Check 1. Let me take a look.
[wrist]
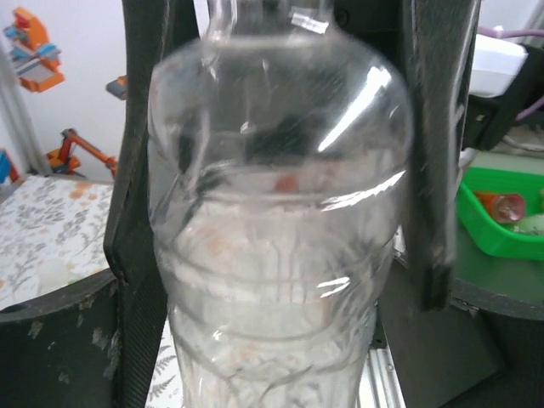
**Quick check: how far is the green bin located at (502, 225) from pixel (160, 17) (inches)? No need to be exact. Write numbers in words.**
Thirty-two inches

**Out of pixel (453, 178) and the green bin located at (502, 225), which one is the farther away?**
The green bin located at (502, 225)

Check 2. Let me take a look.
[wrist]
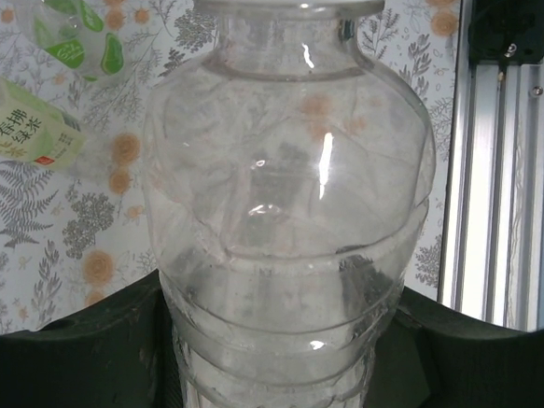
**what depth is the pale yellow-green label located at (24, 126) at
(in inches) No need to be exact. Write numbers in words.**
Twelve inches

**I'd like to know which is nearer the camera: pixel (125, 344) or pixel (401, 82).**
Pixel (125, 344)

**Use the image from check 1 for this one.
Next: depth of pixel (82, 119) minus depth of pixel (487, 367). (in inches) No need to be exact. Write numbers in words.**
Twenty-eight inches

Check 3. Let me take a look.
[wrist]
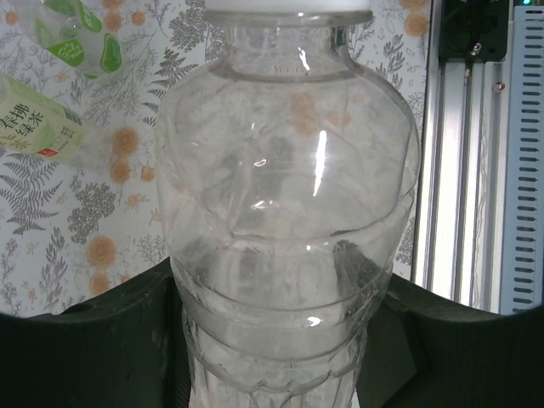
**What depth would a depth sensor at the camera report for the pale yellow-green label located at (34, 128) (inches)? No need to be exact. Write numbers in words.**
Twelve inches

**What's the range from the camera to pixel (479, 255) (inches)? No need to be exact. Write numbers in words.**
Fourteen inches

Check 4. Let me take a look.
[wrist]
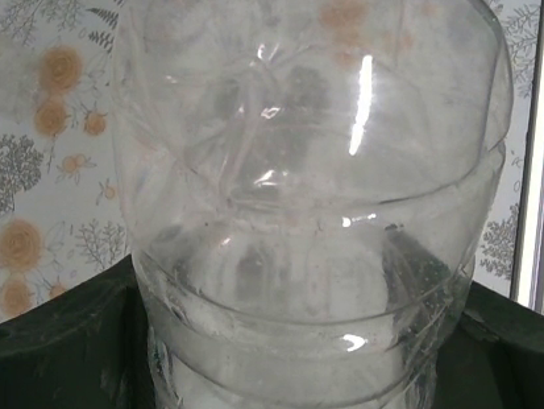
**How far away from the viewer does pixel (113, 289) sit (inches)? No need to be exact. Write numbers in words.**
Four inches

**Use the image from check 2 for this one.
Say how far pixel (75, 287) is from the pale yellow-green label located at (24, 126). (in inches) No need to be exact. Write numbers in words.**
Eight inches

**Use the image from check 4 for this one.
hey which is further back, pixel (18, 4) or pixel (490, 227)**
Pixel (18, 4)

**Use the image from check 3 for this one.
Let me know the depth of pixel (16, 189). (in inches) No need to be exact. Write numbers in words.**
Eighteen inches

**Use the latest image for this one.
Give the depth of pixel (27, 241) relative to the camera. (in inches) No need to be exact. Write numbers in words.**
Seventeen inches

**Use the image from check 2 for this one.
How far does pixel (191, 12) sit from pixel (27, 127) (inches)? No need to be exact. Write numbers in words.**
Ten inches

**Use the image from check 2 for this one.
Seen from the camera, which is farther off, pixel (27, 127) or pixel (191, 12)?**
Pixel (191, 12)

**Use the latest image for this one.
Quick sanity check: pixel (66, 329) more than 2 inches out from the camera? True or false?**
True

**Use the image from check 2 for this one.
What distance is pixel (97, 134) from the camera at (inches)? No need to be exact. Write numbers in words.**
Sixteen inches

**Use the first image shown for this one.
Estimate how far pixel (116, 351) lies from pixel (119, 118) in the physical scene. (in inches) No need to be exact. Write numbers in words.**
Thirty-one inches

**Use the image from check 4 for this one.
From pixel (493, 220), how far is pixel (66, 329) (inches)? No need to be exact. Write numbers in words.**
Fourteen inches

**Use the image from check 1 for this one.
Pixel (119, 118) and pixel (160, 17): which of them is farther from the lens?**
Pixel (119, 118)

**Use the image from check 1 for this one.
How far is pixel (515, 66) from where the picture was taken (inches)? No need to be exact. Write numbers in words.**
Fourteen inches

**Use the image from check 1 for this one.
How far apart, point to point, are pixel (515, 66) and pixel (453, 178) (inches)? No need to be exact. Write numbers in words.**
Fifteen inches

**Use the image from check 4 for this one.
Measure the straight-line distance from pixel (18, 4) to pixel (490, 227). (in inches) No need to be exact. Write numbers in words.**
Seventeen inches

